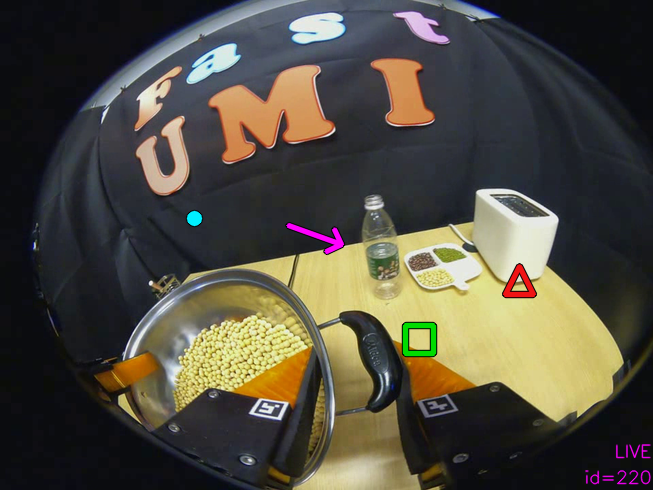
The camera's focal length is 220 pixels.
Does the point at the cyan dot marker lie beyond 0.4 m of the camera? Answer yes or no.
Yes.
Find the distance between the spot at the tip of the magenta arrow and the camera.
0.74 m.
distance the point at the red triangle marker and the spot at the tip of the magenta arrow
0.56 m.
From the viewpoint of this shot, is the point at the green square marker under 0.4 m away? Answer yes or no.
Yes.
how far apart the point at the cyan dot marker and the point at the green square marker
0.81 m.
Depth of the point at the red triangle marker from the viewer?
0.30 m.
